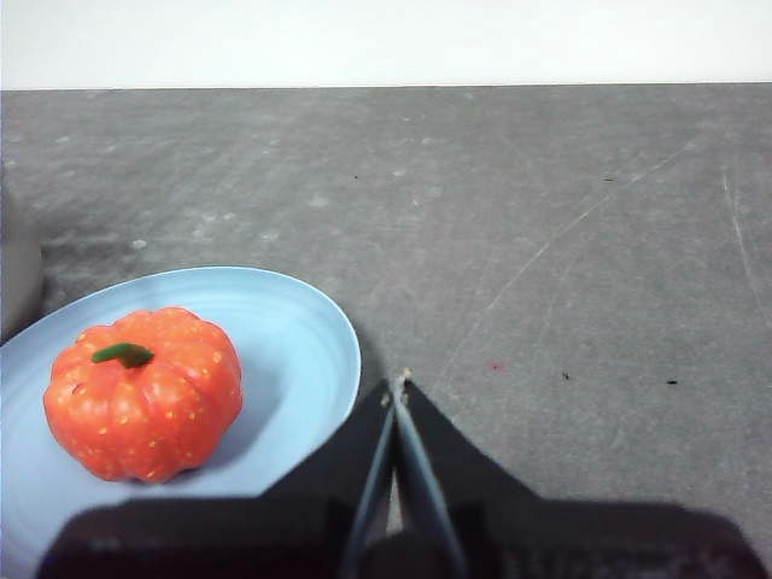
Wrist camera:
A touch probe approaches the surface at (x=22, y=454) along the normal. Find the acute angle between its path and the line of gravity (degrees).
4
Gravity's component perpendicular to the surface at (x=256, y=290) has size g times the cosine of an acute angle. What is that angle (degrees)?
47
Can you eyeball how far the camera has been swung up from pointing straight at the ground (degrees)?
54
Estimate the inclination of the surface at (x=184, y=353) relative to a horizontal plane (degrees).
12
